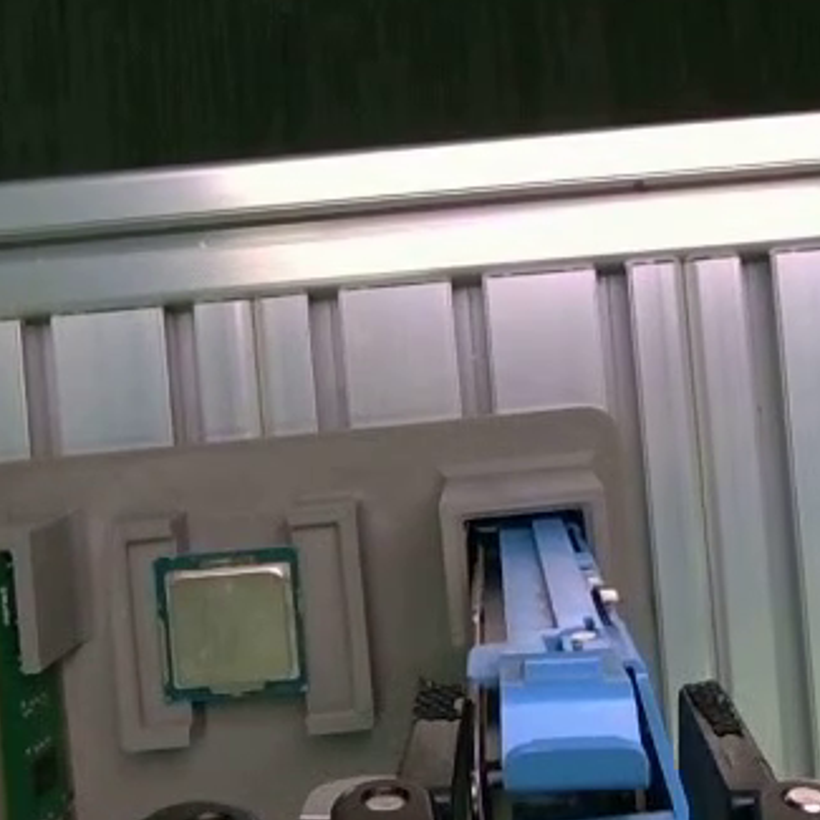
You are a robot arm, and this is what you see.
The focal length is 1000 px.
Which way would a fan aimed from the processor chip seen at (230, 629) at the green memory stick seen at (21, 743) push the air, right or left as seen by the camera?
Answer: left
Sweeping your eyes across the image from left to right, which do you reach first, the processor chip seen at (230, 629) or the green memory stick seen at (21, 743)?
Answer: the green memory stick
